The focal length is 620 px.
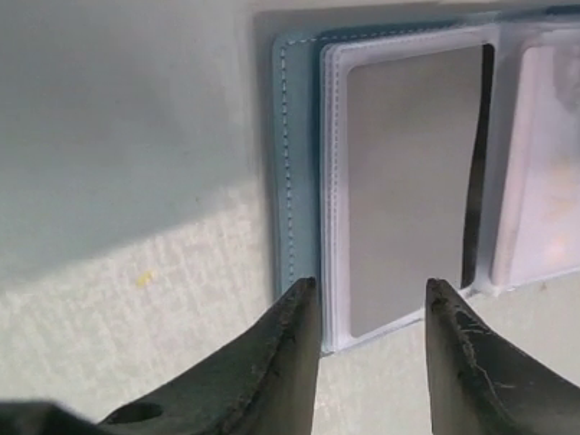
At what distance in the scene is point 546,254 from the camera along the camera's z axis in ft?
0.722

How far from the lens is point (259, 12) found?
0.499ft

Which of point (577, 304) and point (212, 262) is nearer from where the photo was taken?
point (212, 262)

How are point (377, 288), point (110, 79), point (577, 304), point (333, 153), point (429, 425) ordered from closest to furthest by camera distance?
1. point (110, 79)
2. point (333, 153)
3. point (377, 288)
4. point (429, 425)
5. point (577, 304)

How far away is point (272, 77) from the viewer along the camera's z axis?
0.160 metres

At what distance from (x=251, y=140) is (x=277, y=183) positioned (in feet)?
0.050

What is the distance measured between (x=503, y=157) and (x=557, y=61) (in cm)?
3.5

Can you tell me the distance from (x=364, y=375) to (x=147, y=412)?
156mm

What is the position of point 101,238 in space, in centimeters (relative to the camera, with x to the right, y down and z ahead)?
(-4.5, 0.5, 15.7)

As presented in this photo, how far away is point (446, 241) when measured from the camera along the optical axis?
0.638ft

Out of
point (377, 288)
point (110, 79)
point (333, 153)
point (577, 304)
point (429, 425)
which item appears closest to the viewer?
point (110, 79)

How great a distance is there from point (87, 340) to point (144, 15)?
8.2 centimetres

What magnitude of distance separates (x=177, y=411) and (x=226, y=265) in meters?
0.102

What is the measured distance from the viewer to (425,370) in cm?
23.6

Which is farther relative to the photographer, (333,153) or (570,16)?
(570,16)

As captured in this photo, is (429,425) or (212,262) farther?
(429,425)

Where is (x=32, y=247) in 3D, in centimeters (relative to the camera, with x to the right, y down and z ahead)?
(-5.8, 0.7, 15.0)

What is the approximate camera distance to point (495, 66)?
17.8 centimetres

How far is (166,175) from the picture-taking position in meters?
0.158

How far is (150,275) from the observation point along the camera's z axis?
0.547 ft

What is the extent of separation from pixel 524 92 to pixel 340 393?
0.120 m

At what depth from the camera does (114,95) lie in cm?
14.5

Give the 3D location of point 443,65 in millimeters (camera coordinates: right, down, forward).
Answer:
(44, -43, 170)
